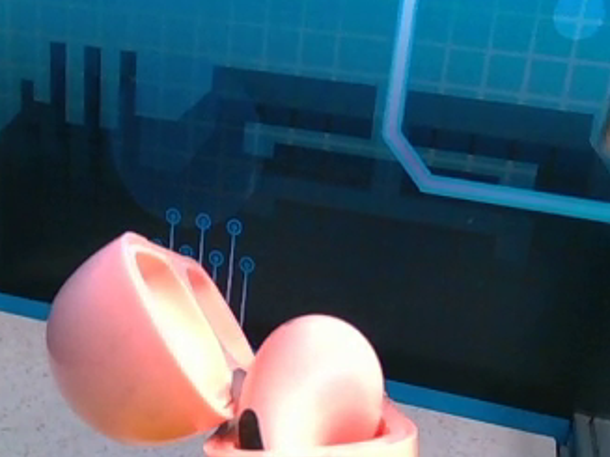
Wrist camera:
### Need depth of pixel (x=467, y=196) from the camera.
It's 71.3 cm away.

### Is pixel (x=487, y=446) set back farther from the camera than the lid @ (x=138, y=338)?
Yes.

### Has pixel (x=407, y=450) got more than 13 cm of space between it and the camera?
No.

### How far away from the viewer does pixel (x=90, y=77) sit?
Roughly 80.8 cm.

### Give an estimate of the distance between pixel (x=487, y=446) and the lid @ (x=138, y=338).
approx 62.7 cm

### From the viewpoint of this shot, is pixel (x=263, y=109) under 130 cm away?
Yes.

